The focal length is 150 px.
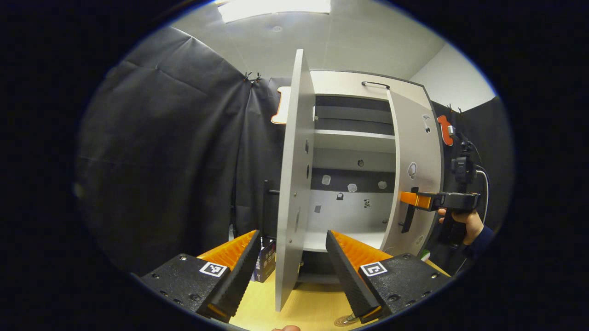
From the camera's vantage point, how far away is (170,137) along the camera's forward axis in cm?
37.8

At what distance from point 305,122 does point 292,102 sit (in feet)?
0.240

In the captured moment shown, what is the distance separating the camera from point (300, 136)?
0.777 ft

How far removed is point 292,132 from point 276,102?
0.740 meters

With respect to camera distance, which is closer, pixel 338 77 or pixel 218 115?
pixel 338 77

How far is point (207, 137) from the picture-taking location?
54.8 cm

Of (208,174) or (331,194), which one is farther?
(331,194)

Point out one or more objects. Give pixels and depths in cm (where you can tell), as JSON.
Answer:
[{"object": "wooden table", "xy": [313, 305]}, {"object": "coaster", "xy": [343, 321]}, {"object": "dark box", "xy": [266, 262], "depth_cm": 52.9}, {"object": "cabinet", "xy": [354, 138], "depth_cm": 48.6}]

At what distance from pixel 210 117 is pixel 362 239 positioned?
2.872 feet

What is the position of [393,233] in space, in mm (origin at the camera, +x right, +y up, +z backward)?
(232, -172, -248)

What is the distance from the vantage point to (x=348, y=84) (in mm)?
438

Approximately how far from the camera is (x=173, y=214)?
390 mm

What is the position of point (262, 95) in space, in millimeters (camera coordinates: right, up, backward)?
(-204, 539, -847)

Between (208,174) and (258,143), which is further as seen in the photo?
(258,143)

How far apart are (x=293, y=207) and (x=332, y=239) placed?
0.107m

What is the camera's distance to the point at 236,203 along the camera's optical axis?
73.4 cm

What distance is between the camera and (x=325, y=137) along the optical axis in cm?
51.6

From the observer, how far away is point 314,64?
5.226 ft
